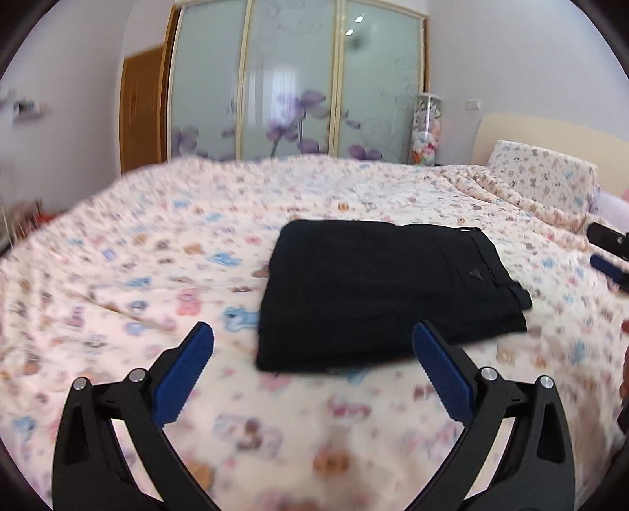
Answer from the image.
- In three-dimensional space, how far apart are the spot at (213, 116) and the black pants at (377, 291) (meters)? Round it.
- 2.29 metres.
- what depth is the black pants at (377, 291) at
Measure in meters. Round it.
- 0.22 metres.
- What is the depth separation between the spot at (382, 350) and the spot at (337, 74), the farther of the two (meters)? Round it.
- 1.53 metres.
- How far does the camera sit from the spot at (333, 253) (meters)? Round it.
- 0.28 metres.
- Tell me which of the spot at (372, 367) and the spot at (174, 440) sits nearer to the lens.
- The spot at (174, 440).
